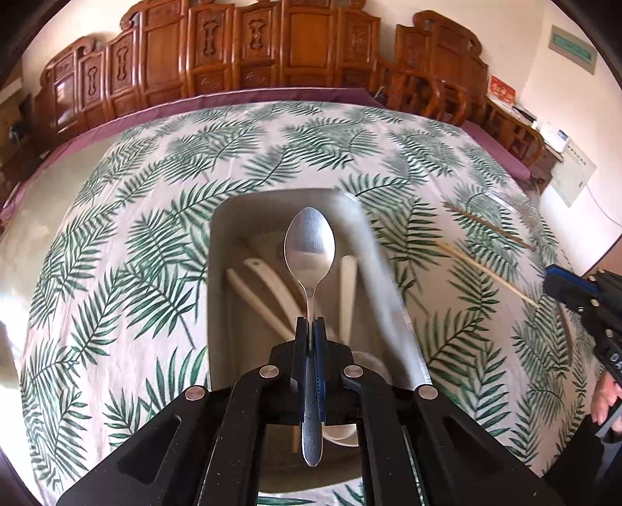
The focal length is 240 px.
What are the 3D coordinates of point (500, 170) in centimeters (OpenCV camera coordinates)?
(49.6, -24.7, 43.9)

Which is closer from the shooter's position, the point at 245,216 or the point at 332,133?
the point at 245,216

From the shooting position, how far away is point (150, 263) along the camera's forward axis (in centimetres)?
20.4

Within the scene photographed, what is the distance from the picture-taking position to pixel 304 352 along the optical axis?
93 millimetres

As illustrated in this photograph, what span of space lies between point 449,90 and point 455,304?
857 millimetres

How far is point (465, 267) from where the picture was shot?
239 mm

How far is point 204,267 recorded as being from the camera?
208 millimetres

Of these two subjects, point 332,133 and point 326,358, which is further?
point 332,133

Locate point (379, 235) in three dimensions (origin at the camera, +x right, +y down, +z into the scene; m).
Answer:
(0.075, -0.032, 0.251)

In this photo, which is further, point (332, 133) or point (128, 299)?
point (332, 133)

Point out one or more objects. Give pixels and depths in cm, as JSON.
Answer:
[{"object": "grey box", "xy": [222, 241], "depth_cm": 18.5}, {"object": "metal spoon", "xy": [310, 249], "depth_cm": 13.9}]

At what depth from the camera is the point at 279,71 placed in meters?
0.84

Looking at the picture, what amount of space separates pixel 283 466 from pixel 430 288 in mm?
205

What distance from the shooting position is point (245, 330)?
0.18 meters

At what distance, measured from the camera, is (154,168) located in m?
0.29

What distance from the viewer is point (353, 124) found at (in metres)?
0.42

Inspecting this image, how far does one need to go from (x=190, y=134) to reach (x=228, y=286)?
1.131 ft

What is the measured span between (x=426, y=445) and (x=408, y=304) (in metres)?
0.17
